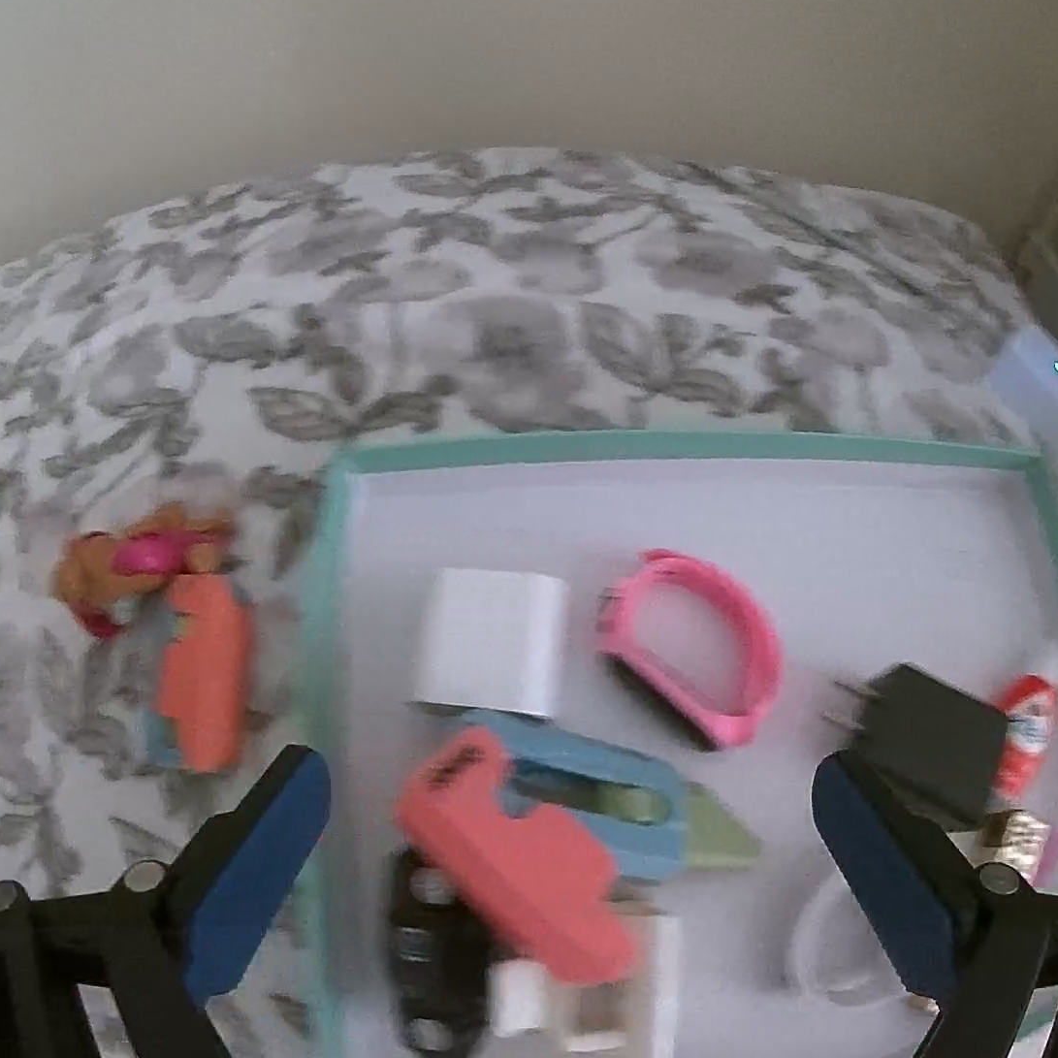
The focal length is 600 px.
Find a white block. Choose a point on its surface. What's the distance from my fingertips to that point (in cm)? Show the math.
Where the fingertips would meet: at (571, 743), depth ≈ 12.9 cm
White block: at (494, 631), depth ≈ 17.0 cm
Forward = object depth - fingertip depth = 17.0 - 12.9 = 4.1 cm
Right of the fingertips ≈ -2.2 cm
Down from the fingertips ≈ -2.1 cm
Straight-line distance = √(forward² + right² + down²) = √(4.1² + (-2.2)² + (-2.1)²) = 5.1 cm
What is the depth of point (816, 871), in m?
0.167
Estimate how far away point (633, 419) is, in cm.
23.6
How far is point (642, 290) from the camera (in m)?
0.266
